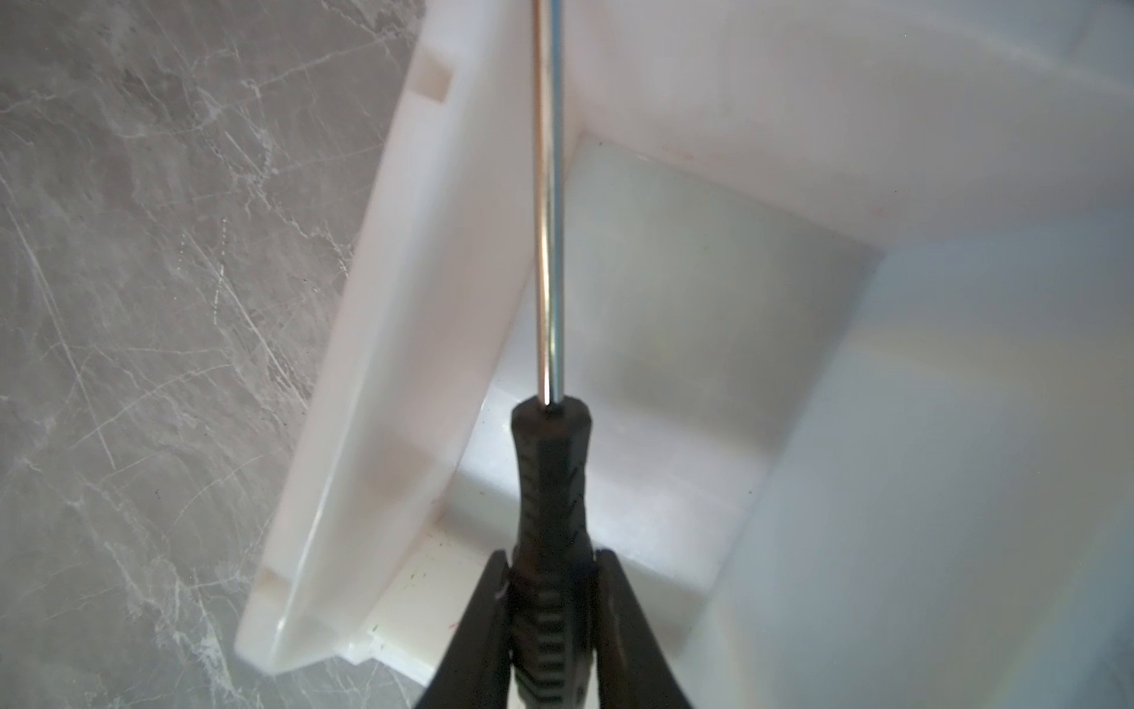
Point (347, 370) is 7.2cm above the table.
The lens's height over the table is 14.2cm.
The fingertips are 5.4cm off the table.
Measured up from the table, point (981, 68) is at 7.1cm.
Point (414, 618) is 3.8cm above the table.
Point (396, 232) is 7.1cm above the table.
